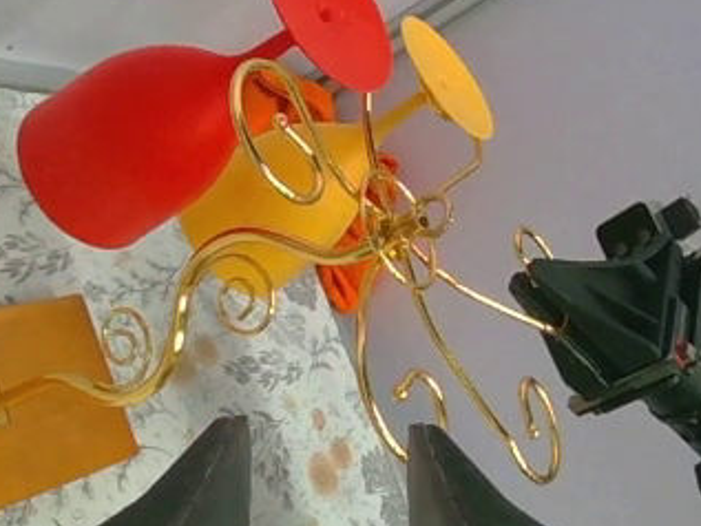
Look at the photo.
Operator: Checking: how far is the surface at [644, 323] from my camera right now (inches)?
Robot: Its depth is about 19.7 inches.
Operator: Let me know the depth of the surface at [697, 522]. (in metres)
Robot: 0.861 metres, roughly.
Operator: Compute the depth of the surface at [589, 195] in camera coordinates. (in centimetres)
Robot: 90.1 centimetres.
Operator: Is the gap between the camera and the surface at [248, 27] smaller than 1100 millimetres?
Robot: Yes.
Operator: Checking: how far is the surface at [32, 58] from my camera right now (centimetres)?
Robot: About 76.3 centimetres from the camera.
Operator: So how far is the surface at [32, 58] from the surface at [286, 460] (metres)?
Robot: Approximately 0.390 metres.
